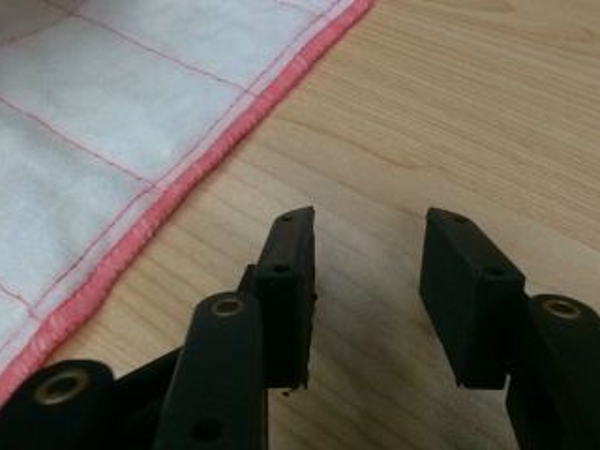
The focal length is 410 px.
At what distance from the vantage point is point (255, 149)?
5.30 inches

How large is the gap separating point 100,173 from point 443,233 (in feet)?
0.353

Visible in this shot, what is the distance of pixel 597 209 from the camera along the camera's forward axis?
11.8cm

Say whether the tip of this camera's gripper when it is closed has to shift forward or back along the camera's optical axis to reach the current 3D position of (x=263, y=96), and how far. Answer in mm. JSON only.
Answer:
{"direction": "forward", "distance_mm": 33}

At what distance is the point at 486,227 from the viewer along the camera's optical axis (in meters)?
0.117

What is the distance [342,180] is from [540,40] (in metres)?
0.103

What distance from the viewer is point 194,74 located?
15.1cm

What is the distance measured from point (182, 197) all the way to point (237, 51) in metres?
0.065

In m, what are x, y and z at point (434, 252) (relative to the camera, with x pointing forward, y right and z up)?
(0.086, 0.029, -0.006)

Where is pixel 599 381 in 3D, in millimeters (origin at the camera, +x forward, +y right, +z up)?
(50, 39, -20)

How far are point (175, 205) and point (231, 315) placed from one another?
0.069 meters

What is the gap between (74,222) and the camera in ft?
0.412

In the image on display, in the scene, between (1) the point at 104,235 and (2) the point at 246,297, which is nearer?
(2) the point at 246,297

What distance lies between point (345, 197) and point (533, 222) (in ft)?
0.186

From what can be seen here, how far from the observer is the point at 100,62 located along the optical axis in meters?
0.157

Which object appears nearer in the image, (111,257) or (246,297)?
(246,297)

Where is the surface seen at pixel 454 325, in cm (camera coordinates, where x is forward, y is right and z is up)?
(7.6, 3.0, -1.9)

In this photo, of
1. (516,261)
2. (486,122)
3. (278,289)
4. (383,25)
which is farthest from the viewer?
(383,25)

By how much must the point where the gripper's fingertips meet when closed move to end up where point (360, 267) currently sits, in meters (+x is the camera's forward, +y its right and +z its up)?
(0.003, 0.000, -0.003)

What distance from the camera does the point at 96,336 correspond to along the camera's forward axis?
0.360ft

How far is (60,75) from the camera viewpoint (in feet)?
0.505

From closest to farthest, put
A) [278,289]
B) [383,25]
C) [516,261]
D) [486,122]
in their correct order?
[278,289], [516,261], [486,122], [383,25]

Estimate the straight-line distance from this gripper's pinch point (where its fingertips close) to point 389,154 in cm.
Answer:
3.9

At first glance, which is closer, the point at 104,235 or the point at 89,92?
the point at 104,235

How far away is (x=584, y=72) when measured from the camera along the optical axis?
0.143 meters

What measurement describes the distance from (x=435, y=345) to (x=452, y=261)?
37 mm

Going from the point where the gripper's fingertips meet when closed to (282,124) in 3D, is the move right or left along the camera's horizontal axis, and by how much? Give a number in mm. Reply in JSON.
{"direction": "left", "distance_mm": 23}
